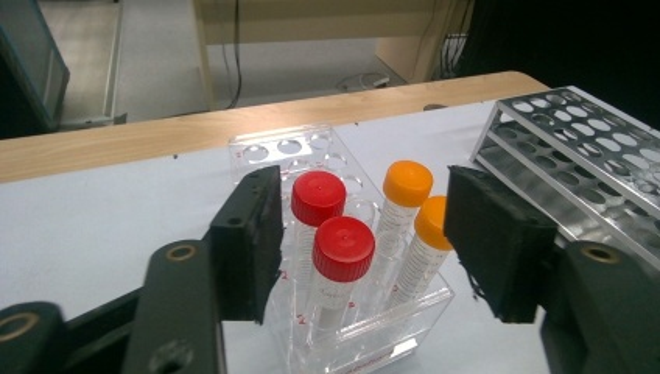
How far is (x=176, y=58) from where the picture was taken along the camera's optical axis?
2.025m

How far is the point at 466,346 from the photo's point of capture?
0.717 feet

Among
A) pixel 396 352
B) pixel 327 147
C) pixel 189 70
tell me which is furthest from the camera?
pixel 189 70

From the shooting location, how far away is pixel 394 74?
206.9cm

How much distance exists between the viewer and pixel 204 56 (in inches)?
56.48

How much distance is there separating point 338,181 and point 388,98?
0.389m

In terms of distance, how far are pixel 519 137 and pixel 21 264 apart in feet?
1.358

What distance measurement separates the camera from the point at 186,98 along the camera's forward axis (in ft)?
5.557

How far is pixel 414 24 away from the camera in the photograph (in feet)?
5.251

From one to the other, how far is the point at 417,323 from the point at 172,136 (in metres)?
0.331

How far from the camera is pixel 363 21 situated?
4.972ft

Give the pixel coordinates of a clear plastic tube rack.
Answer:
[288, 145]

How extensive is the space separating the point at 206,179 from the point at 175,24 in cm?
261.9

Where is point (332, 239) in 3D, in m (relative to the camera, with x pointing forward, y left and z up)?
(0.114, -0.001, -0.017)

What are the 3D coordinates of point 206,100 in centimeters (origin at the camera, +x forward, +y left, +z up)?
(159.2, 58.3, 40.9)

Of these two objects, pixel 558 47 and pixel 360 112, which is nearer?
pixel 360 112

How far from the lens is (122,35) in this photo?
2208mm

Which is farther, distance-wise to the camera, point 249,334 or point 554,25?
point 554,25

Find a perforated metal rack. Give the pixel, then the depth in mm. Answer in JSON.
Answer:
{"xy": [575, 147], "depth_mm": 271}
